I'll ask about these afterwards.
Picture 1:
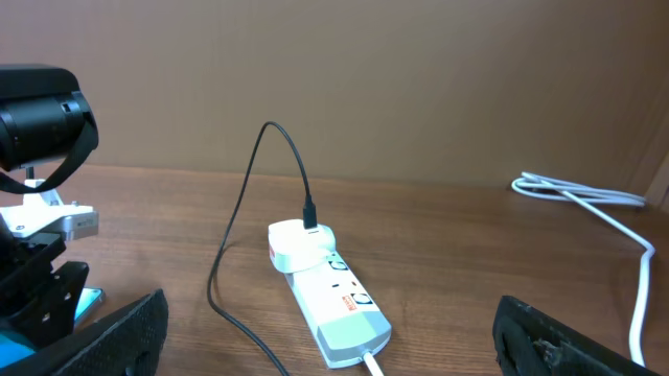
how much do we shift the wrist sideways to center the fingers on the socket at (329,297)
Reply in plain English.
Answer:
Approximately 0.1in to the left.
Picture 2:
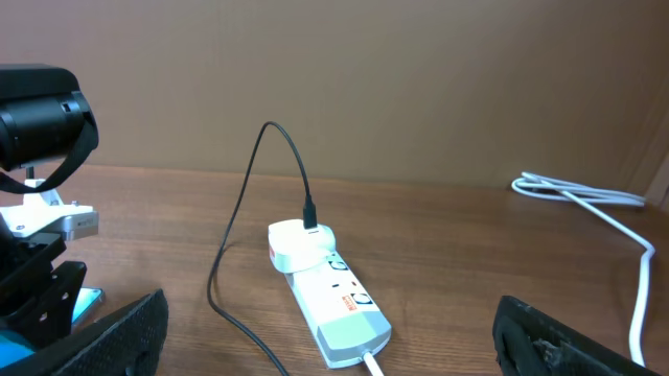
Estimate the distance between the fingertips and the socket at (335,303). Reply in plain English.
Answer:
Around 9.2in to the socket at (335,303).
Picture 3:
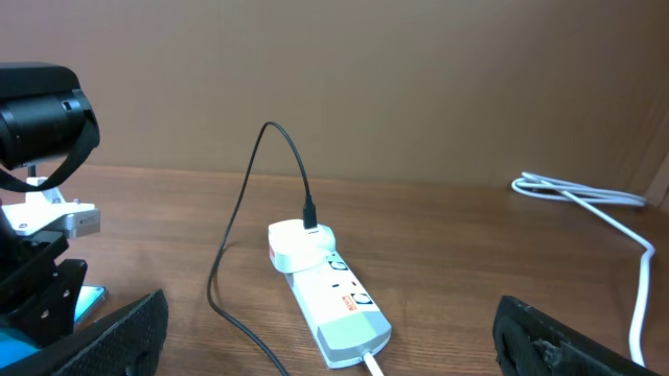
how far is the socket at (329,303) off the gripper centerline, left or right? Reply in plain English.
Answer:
About 0.1in to the left.
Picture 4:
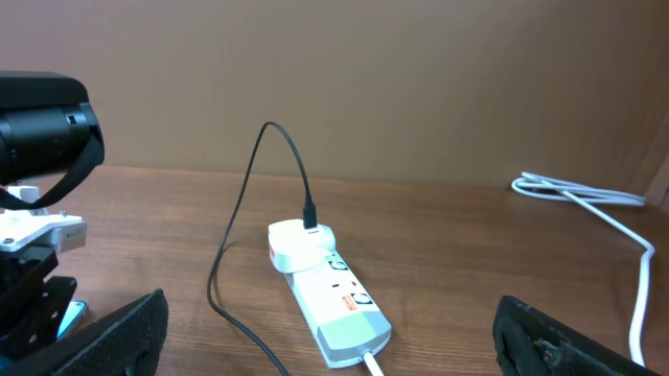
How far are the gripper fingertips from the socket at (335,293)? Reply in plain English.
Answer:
Roughly 9.7in.
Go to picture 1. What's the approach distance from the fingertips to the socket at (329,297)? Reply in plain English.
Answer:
Around 7.1in to go.
